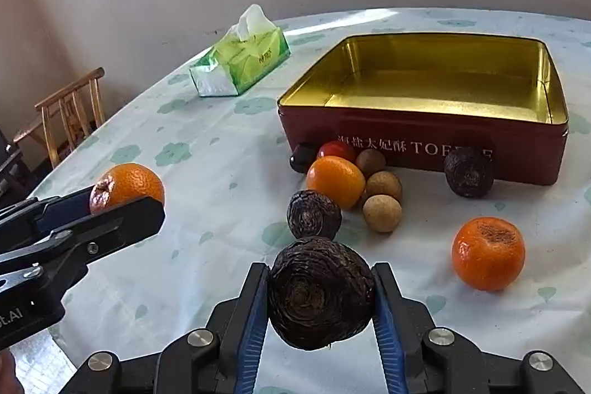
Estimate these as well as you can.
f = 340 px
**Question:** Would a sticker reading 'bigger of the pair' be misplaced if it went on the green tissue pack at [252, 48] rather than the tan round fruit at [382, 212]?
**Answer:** no

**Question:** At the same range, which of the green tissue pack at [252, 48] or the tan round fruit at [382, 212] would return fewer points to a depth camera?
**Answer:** the tan round fruit

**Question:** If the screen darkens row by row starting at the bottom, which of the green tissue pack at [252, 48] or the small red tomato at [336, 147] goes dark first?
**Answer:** the small red tomato

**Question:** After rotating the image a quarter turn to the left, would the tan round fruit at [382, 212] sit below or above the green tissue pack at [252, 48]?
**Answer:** above

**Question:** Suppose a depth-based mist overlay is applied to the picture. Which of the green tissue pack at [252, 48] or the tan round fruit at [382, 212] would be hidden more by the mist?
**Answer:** the green tissue pack

